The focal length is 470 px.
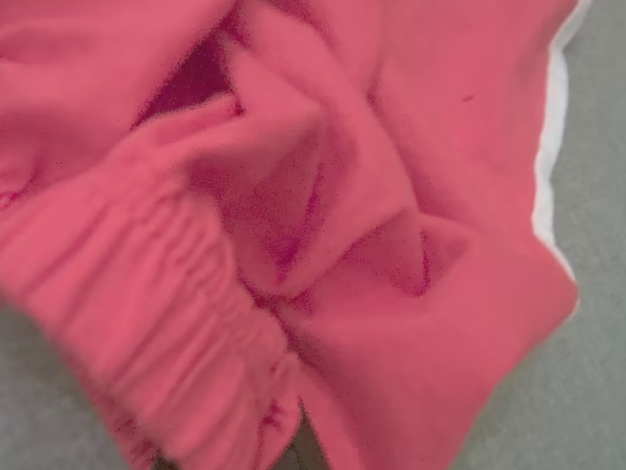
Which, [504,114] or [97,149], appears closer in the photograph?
[97,149]

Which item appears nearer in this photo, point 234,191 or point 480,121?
point 234,191

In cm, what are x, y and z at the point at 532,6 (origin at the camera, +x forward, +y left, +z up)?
(18.6, -7.6, 8.0)

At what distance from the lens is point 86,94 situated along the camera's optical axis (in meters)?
0.08

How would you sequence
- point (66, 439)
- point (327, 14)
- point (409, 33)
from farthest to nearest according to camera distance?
point (409, 33) → point (327, 14) → point (66, 439)

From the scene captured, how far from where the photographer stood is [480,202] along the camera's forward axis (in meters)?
0.12

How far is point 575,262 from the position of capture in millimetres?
173

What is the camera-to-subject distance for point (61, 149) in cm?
8.1

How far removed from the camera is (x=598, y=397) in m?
0.16

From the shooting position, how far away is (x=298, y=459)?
65 millimetres

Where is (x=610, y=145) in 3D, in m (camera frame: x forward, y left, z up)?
(0.209, -0.118, 0.035)

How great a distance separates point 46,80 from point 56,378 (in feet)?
0.18

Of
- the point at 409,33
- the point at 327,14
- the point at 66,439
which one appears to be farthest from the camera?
the point at 409,33

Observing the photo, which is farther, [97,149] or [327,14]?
[327,14]

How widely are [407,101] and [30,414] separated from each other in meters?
0.11

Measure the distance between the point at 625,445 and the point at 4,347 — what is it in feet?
0.63

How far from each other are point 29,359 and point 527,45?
7.11 inches

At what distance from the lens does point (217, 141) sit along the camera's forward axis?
3.19 inches

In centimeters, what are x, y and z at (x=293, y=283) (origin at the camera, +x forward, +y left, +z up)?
(9.4, 0.4, -1.0)

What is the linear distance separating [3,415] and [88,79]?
0.06 m

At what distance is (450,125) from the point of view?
15.4cm

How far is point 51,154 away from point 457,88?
127 mm

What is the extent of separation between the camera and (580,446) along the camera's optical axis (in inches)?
5.94
